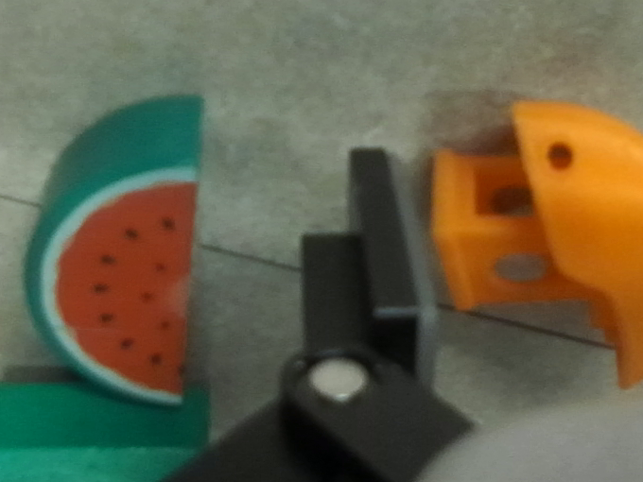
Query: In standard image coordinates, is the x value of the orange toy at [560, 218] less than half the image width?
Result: no
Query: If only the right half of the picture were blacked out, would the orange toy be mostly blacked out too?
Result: yes
